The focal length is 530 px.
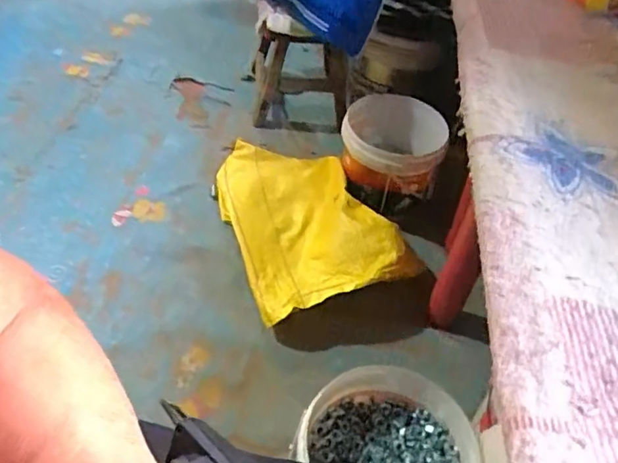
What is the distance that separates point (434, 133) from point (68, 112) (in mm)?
833

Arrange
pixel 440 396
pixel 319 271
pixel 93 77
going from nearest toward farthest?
pixel 440 396
pixel 319 271
pixel 93 77

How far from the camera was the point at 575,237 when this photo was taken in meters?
0.424

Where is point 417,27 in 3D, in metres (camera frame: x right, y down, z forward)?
(0.213, -0.402, 1.039)

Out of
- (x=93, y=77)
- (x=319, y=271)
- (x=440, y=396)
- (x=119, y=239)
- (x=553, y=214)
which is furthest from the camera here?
(x=93, y=77)

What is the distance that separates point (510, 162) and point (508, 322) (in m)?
0.181

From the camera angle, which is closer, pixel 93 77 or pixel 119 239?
pixel 119 239

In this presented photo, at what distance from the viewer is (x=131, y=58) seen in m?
1.394

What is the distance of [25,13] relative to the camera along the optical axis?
1.410 meters

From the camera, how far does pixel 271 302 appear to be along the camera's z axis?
879 mm

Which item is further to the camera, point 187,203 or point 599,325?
point 187,203

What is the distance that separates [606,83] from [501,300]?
1.135 ft

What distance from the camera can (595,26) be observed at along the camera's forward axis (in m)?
0.712

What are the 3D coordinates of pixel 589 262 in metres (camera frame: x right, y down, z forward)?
(0.216, 0.024, 0.406)

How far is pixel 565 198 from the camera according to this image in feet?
1.492

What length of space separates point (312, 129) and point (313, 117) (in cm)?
2.8

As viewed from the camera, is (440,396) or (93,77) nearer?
(440,396)

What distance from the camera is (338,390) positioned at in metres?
0.686

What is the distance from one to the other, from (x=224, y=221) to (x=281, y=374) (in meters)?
0.339

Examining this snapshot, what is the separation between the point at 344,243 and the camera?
91.9 cm

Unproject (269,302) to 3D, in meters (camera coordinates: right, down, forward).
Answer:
(-0.065, 0.119, 0.883)

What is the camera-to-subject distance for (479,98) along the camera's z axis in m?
0.566

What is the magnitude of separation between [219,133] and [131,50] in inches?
15.00
